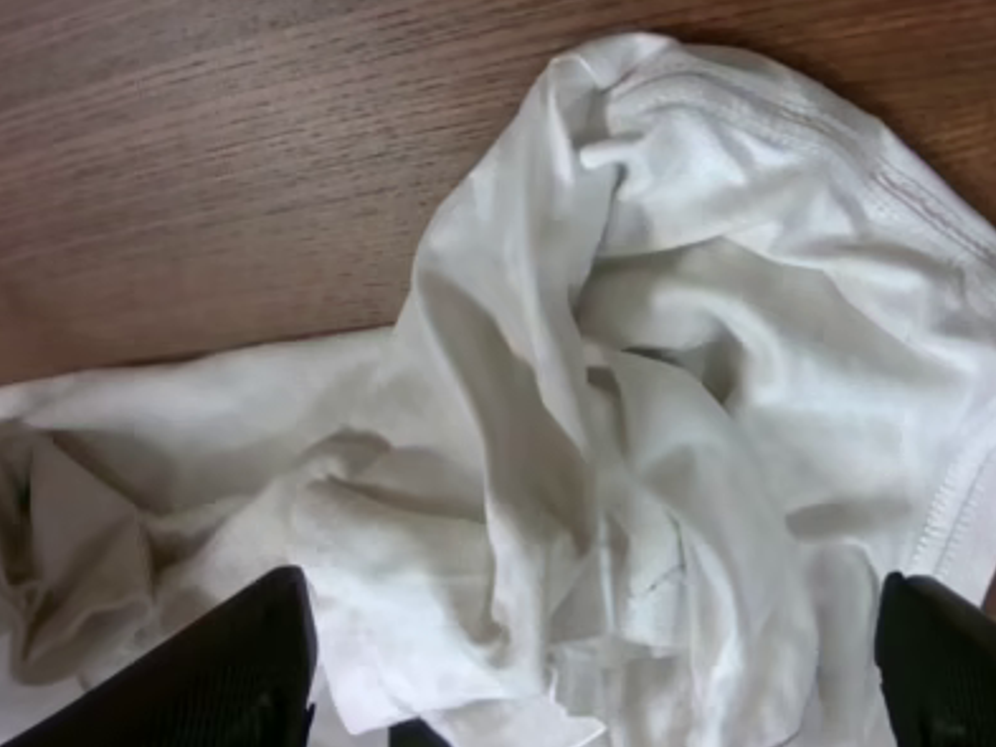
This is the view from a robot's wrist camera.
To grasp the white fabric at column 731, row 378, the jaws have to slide right.
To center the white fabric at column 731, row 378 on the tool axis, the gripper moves 1 inch right and 1 inch down.
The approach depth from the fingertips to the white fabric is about 4 inches.
